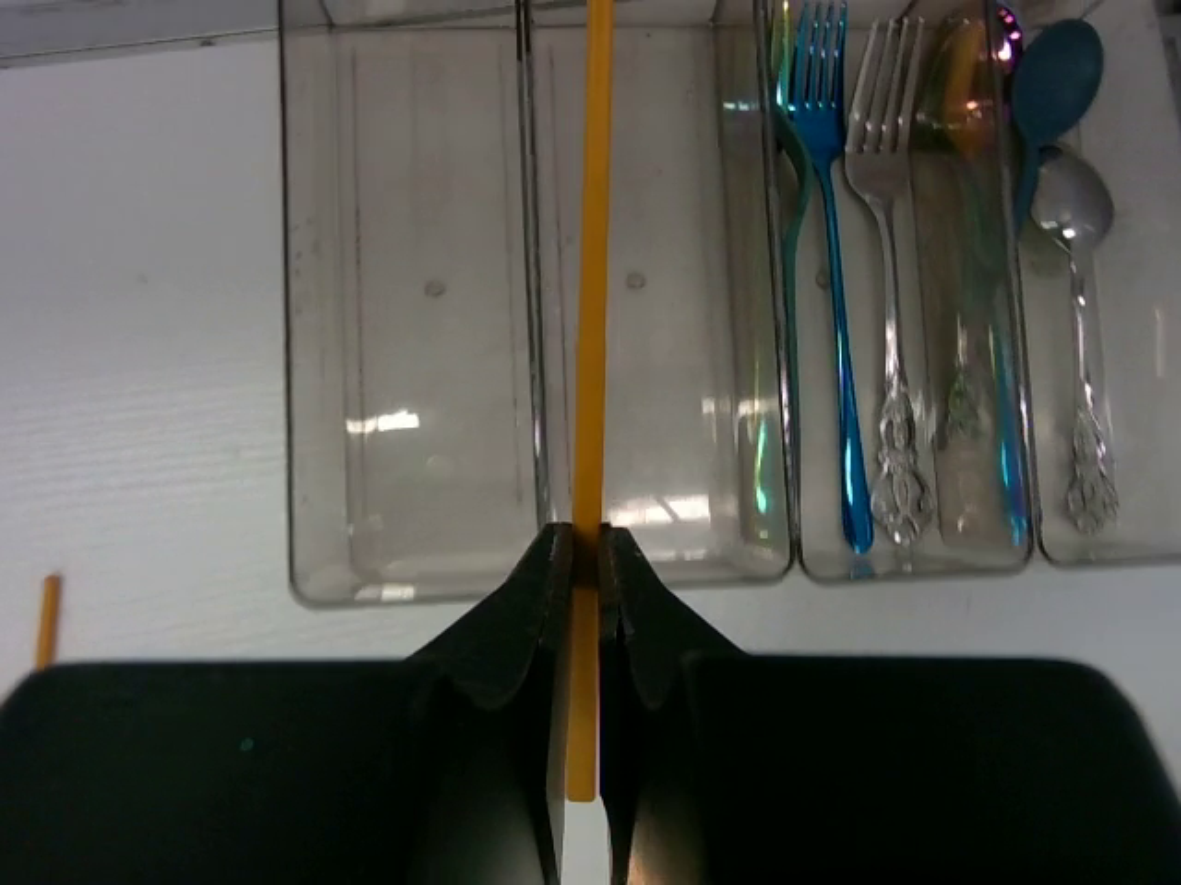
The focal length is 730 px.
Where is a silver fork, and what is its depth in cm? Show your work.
Position in the image: (890, 277)
Edge pixels: (882, 38), (894, 541)
Apparent size = √((894 - 882)² + (541 - 38)²) = 503 px
Physical size ≈ 20.7 cm
Distance = focal length · physical size / apparent size = 730 · 20.7 / 503 = 30.0 cm
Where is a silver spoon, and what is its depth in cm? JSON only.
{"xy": [1074, 332], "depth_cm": 29.5}
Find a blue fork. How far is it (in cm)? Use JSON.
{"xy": [840, 277], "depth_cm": 29.1}
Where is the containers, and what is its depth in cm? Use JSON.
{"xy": [408, 369], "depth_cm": 28.4}
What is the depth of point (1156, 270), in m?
0.30
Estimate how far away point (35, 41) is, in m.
0.29
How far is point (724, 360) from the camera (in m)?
0.29
